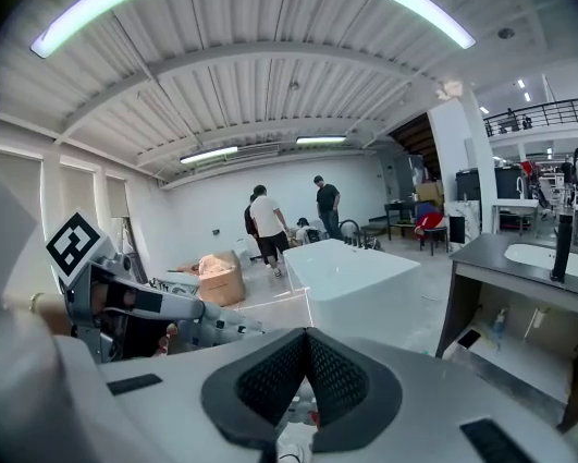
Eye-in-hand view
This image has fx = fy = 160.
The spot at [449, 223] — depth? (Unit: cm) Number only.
194.1
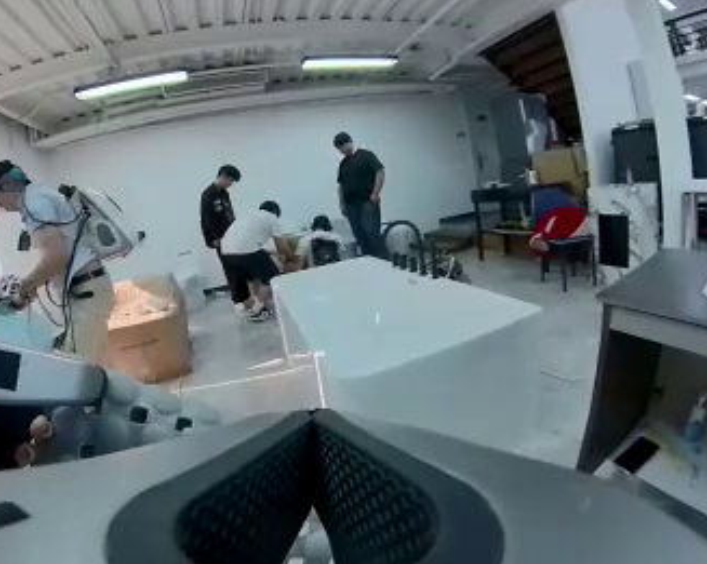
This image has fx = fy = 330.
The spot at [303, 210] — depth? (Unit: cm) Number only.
451.0
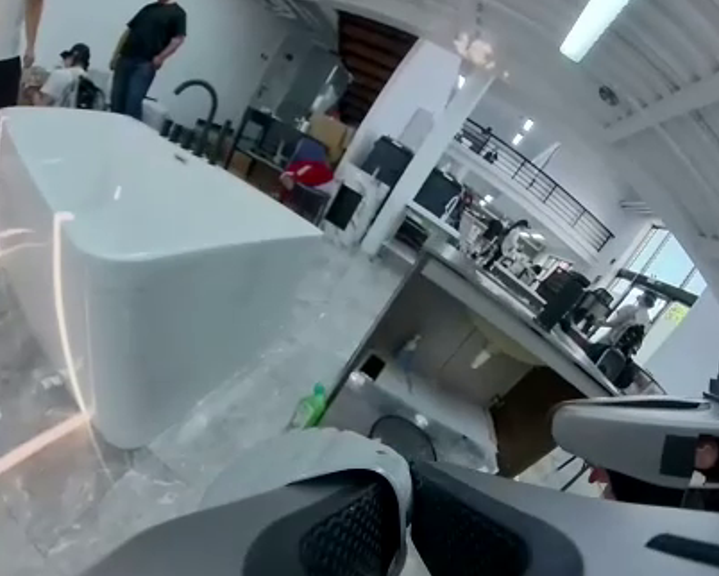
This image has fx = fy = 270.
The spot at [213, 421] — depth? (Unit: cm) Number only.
77.4
